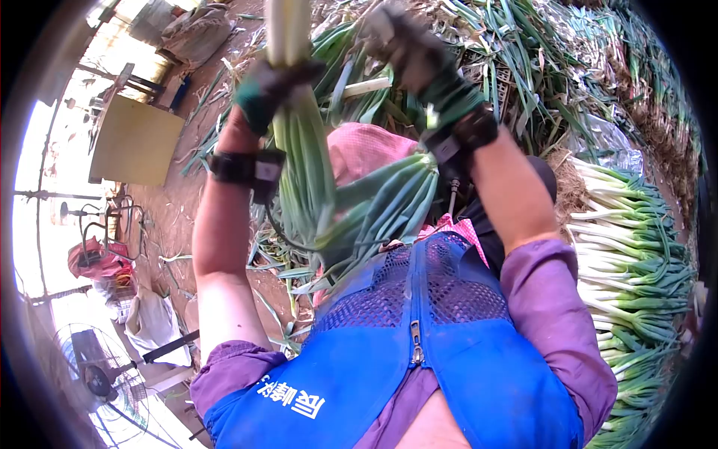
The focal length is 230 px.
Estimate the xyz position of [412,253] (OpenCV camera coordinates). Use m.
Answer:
(0.080, 0.038, 0.372)

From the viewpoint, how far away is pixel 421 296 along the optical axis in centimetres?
22.3

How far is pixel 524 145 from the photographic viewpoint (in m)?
0.760

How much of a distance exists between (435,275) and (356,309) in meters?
0.103

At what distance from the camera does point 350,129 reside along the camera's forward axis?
0.439m

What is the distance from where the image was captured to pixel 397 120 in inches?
24.60

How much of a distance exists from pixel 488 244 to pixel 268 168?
43.0 centimetres

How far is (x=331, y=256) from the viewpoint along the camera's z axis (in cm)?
41.0

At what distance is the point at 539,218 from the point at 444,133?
159 millimetres

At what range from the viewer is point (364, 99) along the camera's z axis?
0.572 meters

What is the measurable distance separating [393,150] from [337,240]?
0.237m

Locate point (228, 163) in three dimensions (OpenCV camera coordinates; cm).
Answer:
(-15.6, -7.7, 22.4)

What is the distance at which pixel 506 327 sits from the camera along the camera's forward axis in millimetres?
182

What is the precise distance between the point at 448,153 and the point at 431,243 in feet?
0.645

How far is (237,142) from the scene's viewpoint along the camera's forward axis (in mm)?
222

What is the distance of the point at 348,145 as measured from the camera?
0.431 meters

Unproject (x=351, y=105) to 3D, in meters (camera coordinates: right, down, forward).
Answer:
(-0.034, -0.353, 0.581)
